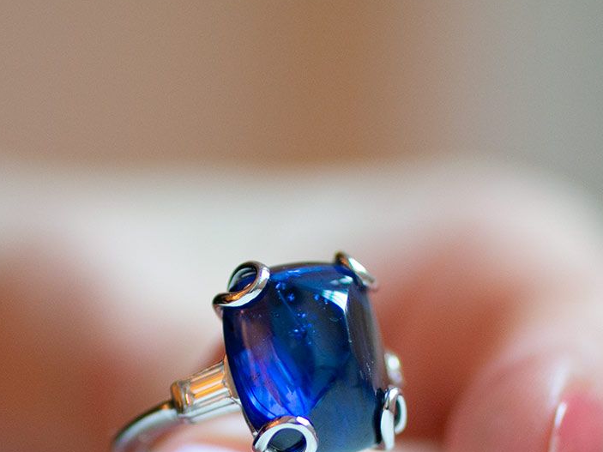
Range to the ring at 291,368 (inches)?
~4.8 in
